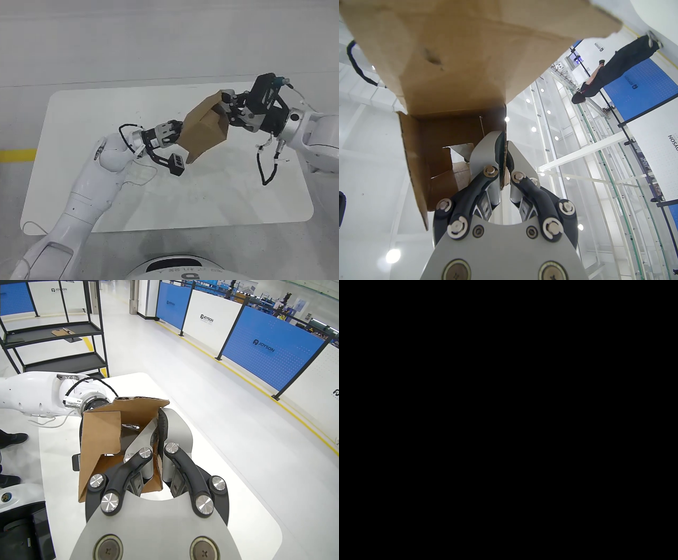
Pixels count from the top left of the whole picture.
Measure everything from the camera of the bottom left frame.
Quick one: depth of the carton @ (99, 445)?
~12.8 cm.

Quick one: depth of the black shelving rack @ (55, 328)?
~105.0 cm.

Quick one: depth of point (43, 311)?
~255.3 cm.

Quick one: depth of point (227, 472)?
~47.6 cm.

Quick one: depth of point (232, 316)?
~236.2 cm.

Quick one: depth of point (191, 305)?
~292.7 cm.

